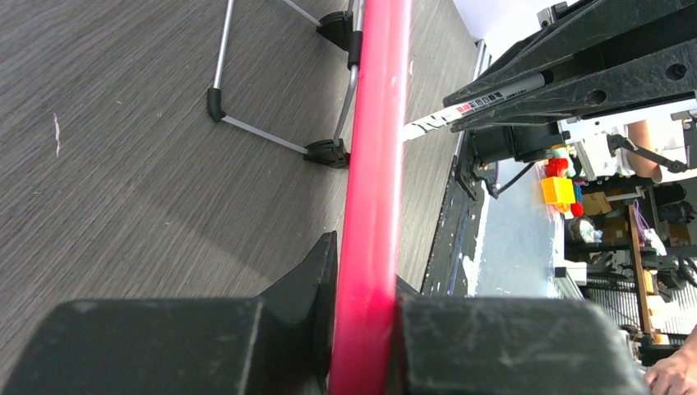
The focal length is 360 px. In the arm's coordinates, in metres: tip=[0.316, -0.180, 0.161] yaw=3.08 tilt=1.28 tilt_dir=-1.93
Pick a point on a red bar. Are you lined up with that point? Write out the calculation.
Red bar: pixel (366, 290)
Spot straight below the gripper: (197, 267)
Offset right in the image ≈ -0.056 m (measured in the arm's xy plane; from this camera angle, the point appears right of the landing spot)
Offset up in the image ≈ -0.022 m
Image right, in the arm's axes = (cos(yaw), sin(yaw)) = (cos(3.08), sin(3.08)) = (-0.998, 0.062)
Image up, in the arm's axes = (-sin(yaw), cos(yaw)) = (-0.062, -0.998)
Move = offset right · image right + offset up · image up = -0.056 · (-0.998, 0.062) + (-0.022) · (-0.062, -0.998) = (0.057, 0.018) m
Goal = tip + move = (0.316, -0.180) + (0.057, 0.018) = (0.373, -0.162) m
Length of the move = √(0.057² + 0.018²) = 0.060 m
Lined up (within 0.02 m)? 0.060 ≥ 0.02, so no
